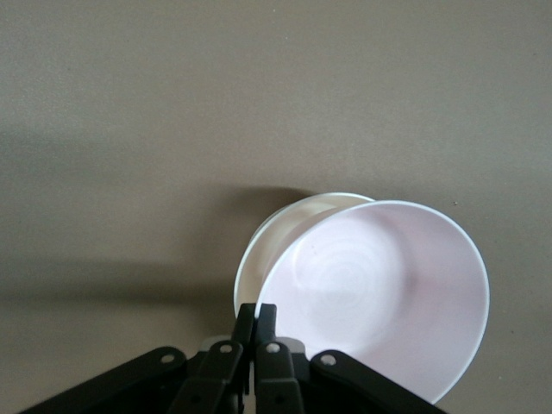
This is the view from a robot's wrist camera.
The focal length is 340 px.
The pink bowl at (379,297) is at a depth of 205 mm.
The range from the camera to the white bowl at (259,259) is 217 mm.
From the viewpoint of this photo, the point at (103,347) is 214 mm away.
From where the picture was taken, the point at (78,179) is about 194 mm away.
Taking depth into account, the white bowl at (259,259) and the point at (103,347) are 115 mm apart.
The estimated depth of the point at (417,144) from the camera is 241 mm.
The distance between the camera and the point at (434,347) comes out to 182 mm.
